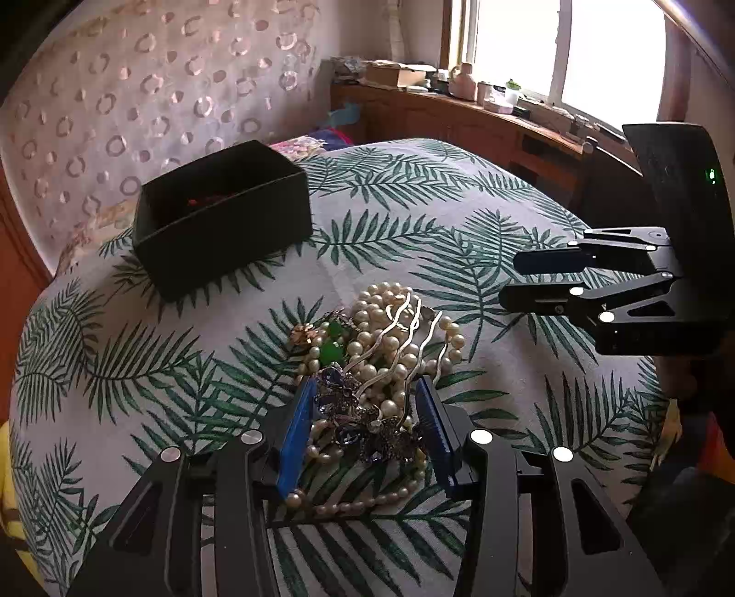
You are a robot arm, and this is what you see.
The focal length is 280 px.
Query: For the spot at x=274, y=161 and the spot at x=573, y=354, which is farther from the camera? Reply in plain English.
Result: The spot at x=274, y=161, by depth.
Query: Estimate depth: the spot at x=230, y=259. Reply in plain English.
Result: Its depth is about 18.1 centimetres.
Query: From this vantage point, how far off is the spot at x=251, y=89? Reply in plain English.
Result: The camera is 132.7 centimetres from the spot at x=251, y=89.
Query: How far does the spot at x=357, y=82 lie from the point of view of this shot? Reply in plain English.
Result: About 148.5 centimetres from the camera.
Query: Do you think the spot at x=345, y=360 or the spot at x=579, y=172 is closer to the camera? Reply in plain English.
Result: The closer one is the spot at x=345, y=360.
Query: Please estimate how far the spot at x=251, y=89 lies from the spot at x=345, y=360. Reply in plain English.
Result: Approximately 207.4 centimetres.
